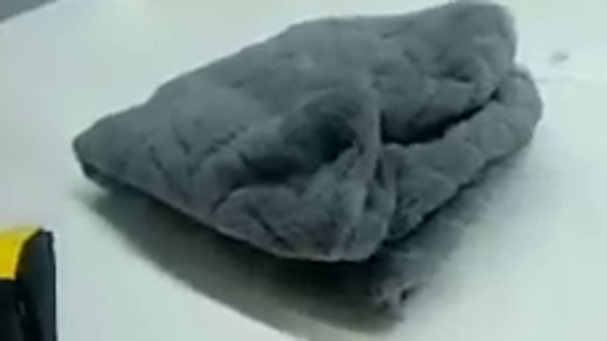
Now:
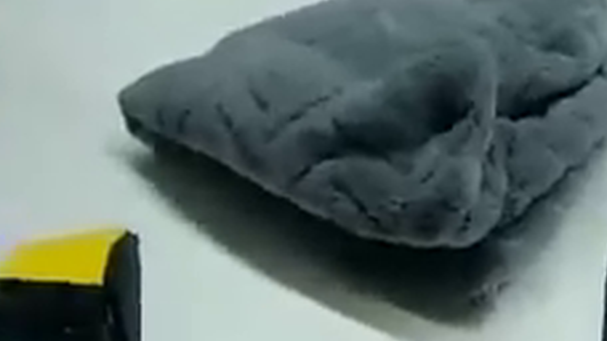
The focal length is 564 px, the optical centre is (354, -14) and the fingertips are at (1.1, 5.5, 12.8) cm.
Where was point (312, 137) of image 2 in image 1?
[226, 170]
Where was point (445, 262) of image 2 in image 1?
[348, 274]
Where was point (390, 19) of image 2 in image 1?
[307, 60]
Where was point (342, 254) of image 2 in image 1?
[275, 273]
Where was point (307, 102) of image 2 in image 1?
[218, 140]
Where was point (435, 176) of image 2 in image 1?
[323, 199]
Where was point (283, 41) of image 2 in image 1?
[215, 85]
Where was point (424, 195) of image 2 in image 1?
[316, 216]
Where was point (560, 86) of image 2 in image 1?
[454, 112]
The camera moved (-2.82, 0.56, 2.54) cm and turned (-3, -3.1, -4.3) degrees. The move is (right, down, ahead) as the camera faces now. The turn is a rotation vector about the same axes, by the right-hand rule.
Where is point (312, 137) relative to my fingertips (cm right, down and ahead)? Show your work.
Match in image 1: (226, 170)
Lens distortion: too large to triangulate
Depth ~ 17.5 cm
Right of the camera = (x - centre x) * depth / focal length = (312 - 354) * 17.5 / 564 = -1.3 cm
Down from the camera = (y - centre y) * depth / focal length = (137 - (-14)) * 17.5 / 564 = 4.7 cm
From the fingertips = (right, down, depth) - fingertips = (-1.3, 4.7, 17.5) - (1.1, 5.5, 12.8) = (-2.4, -0.8, 4.7) cm
Between the fingers? no
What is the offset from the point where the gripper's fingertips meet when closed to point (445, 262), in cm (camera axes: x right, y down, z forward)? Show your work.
Match in image 1: (348, 274)
Lens distortion: too large to triangulate
Depth ~ 18.8 cm
Right of the camera ~ 3.4 cm
Down from the camera ~ 10.2 cm
From the fingertips = (right, down, depth) - fingertips = (3.4, 10.2, 18.8) - (1.1, 5.5, 12.8) = (2.3, 4.7, 6.0) cm
Between the fingers? no
